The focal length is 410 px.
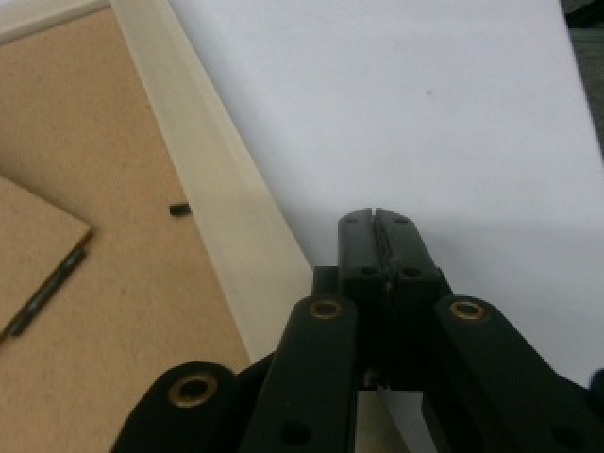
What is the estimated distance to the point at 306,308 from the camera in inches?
2.85

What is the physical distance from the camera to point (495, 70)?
0.161 metres

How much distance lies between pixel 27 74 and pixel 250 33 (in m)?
0.097

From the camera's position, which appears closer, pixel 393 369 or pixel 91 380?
pixel 393 369

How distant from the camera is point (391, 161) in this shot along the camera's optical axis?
0.479 feet

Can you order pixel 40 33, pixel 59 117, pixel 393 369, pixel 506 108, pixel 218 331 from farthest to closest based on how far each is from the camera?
1. pixel 40 33
2. pixel 59 117
3. pixel 506 108
4. pixel 218 331
5. pixel 393 369

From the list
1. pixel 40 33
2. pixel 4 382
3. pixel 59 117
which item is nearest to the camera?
pixel 4 382

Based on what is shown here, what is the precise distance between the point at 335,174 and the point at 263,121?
40mm

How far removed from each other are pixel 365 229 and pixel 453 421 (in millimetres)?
45

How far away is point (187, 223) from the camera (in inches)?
5.52

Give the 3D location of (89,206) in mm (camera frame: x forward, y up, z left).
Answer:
(144, 7, 72)

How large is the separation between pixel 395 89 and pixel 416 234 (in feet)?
0.308

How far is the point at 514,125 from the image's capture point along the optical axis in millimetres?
146

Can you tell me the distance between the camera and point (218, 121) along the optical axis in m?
0.163

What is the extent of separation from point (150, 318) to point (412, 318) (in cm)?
8.4

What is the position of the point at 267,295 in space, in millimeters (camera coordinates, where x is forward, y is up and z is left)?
(105, -17, 9)

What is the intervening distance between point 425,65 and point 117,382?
15.9 centimetres

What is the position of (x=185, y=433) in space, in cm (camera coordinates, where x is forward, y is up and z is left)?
(5.1, -2.5, 1.4)

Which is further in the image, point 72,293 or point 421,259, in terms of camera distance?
point 72,293

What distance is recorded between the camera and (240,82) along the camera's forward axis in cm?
17.9

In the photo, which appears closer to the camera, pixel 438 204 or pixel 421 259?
pixel 421 259

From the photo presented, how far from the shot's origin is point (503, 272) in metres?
0.120

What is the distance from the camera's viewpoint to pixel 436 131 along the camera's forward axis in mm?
150
